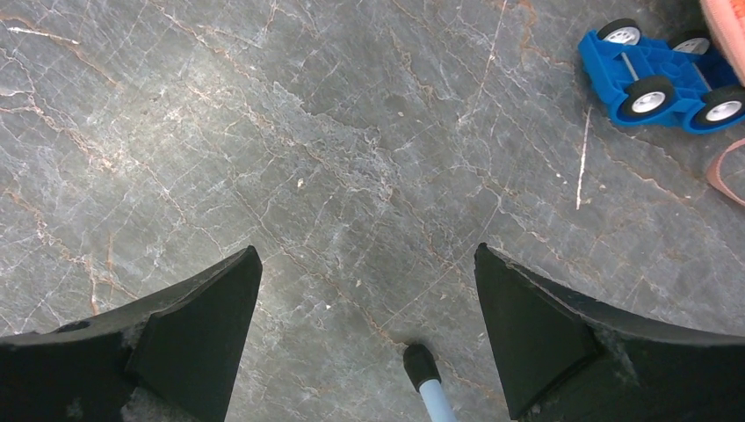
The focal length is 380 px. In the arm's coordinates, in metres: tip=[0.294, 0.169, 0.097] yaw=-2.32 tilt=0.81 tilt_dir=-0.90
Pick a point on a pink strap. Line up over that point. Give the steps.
Pink strap: pixel (715, 169)
Where the gripper would land: (345, 226)
Gap right in the picture ≈ 0.238 m
Gap up in the picture ≈ 0.037 m
Picture right, in the arm's axes = (cos(yaw), sin(yaw)) = (cos(-2.32), sin(-2.32)) = (-0.681, -0.732)
Picture up, in the arm's axes = (-sin(yaw), cos(yaw)) = (0.732, -0.681)
Move = gap right × picture right + gap up × picture up = 0.238 × (-0.681, -0.732) + 0.037 × (0.732, -0.681) = (-0.135, -0.199) m
Target = tip + move = (0.294, 0.169) + (-0.135, -0.199) = (0.159, -0.030) m
Length of the move = √((-0.135)² + (-0.199)²) = 0.240 m
Lined up already (within 0.02 m)? 0.240 ≥ 0.02, so no
